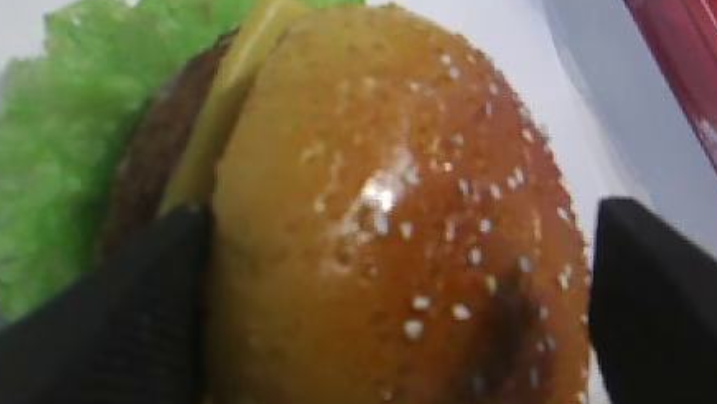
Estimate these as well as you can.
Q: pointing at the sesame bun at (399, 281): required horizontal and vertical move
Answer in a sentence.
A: Adjust 0.001m left and 0.014m up.
